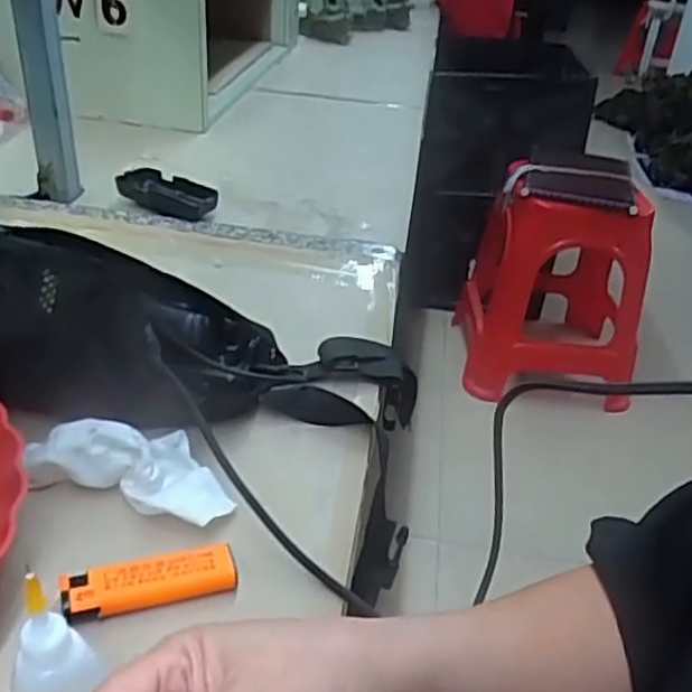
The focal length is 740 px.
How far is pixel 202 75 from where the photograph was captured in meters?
1.129

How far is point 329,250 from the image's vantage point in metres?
0.724

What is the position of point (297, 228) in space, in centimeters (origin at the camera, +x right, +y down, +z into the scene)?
(-5.0, -12.0, 76.2)

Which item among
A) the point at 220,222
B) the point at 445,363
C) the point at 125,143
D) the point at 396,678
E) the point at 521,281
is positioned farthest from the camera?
the point at 445,363

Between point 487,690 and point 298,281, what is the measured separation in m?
0.425

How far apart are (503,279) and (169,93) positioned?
2.885 feet

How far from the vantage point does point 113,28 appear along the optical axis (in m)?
1.015

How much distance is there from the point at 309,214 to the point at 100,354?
1.444ft

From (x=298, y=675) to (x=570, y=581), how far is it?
0.603ft

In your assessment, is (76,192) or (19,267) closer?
(19,267)

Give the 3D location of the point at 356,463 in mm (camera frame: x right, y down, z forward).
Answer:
(7, 74, 466)

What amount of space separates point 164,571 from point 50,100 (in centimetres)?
58.6

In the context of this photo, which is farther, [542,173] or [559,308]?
[559,308]

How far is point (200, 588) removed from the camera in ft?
1.170

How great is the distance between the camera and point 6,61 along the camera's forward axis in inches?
40.51

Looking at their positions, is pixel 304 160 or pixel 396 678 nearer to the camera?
pixel 396 678

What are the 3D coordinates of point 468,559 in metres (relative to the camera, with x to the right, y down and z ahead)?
(0.229, 0.398, 1.382)

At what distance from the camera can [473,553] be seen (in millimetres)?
1388

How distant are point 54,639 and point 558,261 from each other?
1.822 m

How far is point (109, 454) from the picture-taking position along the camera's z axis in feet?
1.336

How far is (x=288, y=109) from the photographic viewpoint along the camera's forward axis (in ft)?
3.914

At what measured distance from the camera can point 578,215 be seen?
5.201ft

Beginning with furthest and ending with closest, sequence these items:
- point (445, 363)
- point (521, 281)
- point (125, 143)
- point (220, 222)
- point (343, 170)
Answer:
point (445, 363)
point (521, 281)
point (343, 170)
point (125, 143)
point (220, 222)
